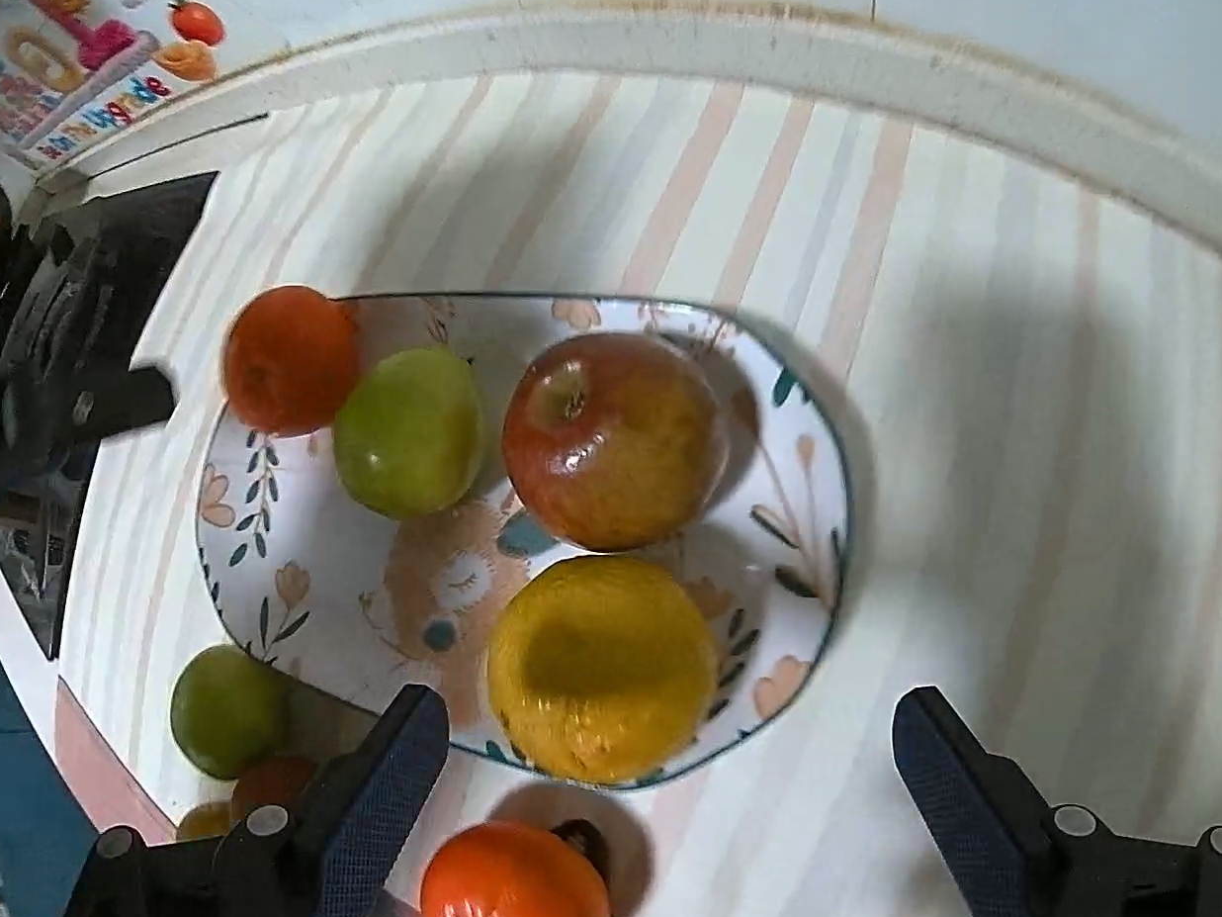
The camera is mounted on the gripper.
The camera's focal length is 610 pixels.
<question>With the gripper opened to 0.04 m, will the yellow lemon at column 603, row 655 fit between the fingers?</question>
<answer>no</answer>
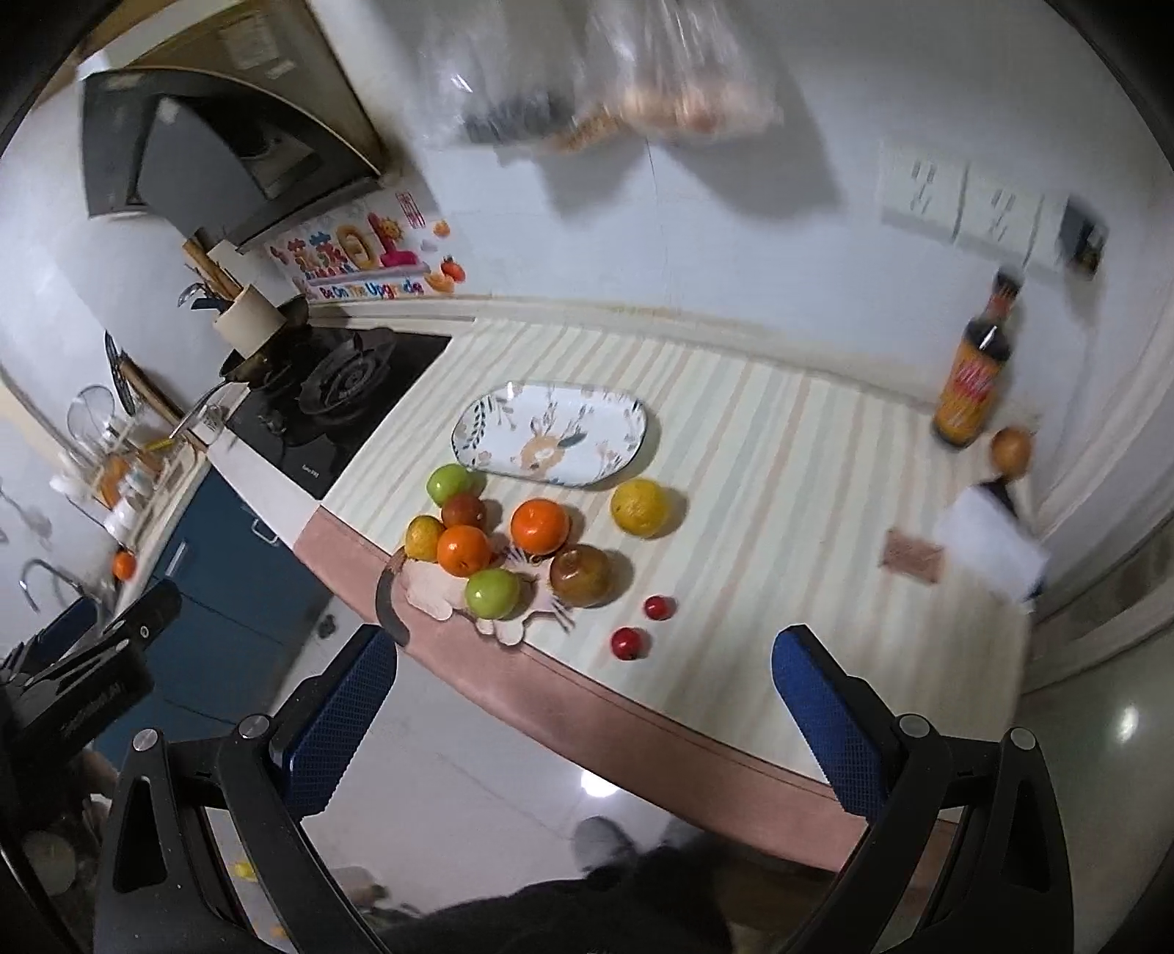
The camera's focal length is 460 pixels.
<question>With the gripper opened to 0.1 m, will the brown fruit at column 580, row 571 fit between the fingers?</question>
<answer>yes</answer>
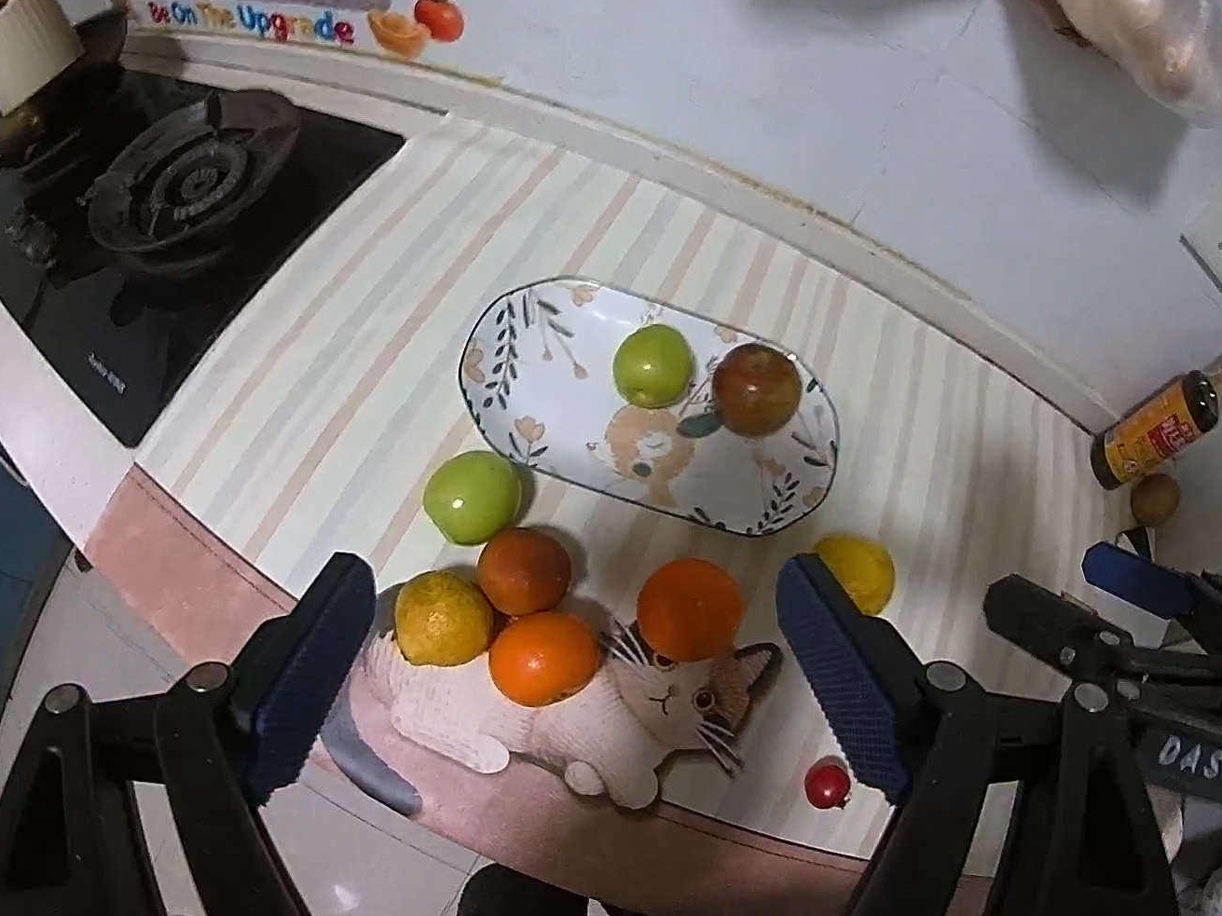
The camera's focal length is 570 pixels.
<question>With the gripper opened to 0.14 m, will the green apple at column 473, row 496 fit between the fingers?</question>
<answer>yes</answer>
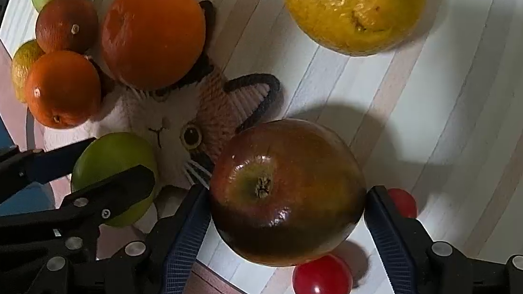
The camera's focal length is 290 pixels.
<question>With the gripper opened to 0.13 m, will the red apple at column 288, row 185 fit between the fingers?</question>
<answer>yes</answer>
